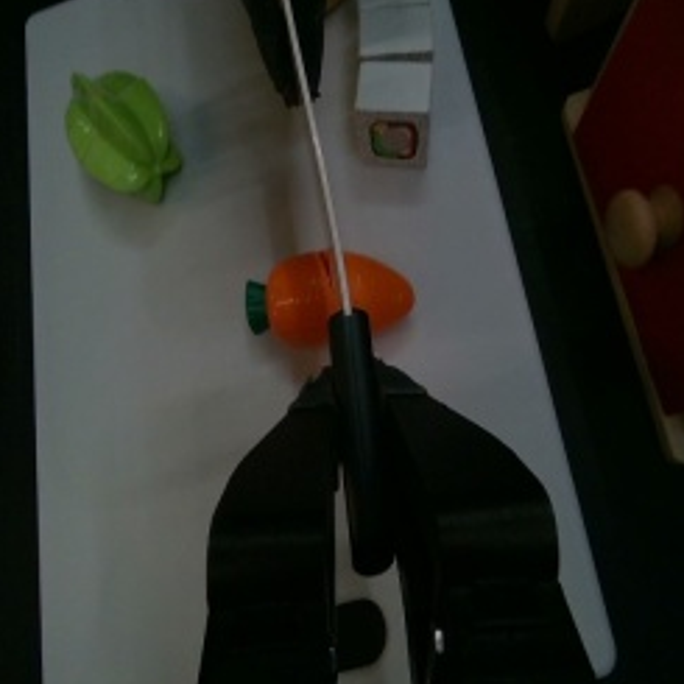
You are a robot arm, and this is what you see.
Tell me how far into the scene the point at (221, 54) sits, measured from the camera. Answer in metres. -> Maybe 0.294 metres.
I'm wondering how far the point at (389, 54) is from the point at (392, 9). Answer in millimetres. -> ~21 millimetres
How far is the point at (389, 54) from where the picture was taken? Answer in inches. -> The point at (389, 54) sits about 8.7 inches away.
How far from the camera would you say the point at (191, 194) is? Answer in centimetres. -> Roughly 27.5 centimetres.
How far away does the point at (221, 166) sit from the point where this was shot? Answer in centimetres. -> Somewhere near 27.5 centimetres.
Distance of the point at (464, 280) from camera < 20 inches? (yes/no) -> yes
